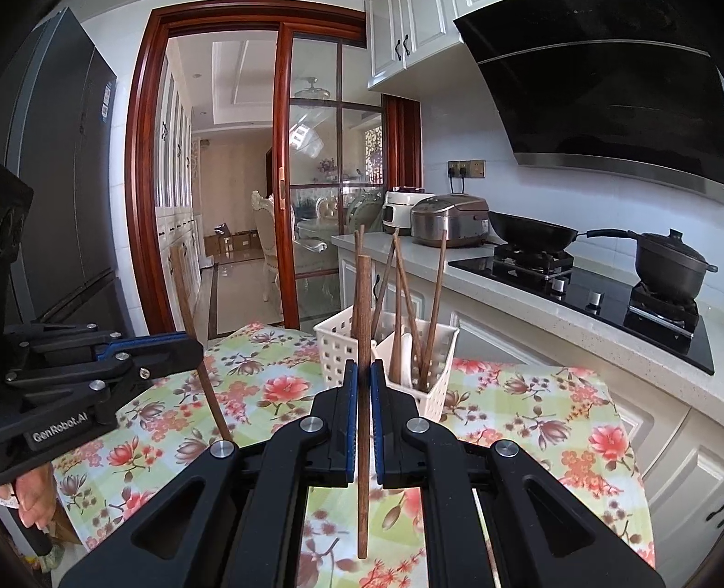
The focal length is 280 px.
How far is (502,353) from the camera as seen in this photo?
0.632 m

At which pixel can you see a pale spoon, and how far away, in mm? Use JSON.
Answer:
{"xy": [406, 349], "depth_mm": 334}

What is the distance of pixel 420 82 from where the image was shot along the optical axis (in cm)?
114.0

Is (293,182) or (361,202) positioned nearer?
(293,182)

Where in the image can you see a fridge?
(61, 179)

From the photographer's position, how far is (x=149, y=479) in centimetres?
22.9

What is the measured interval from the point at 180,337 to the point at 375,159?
5.621ft

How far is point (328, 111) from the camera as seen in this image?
137.4cm

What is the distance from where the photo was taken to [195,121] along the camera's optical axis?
10.716 feet

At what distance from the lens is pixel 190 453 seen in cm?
29.0

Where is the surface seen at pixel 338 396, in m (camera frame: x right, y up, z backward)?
(-0.008, -0.035, -0.094)

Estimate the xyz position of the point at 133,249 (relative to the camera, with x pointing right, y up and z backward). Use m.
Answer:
(-1.077, 0.218, -1.009)

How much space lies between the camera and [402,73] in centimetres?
103.1

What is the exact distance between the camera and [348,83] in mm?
1342

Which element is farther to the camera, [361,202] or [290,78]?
[361,202]

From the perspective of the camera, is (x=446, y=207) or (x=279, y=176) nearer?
(x=446, y=207)

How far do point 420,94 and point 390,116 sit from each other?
9.62 inches

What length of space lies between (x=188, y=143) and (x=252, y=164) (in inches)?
105.84

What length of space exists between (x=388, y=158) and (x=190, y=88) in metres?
2.645
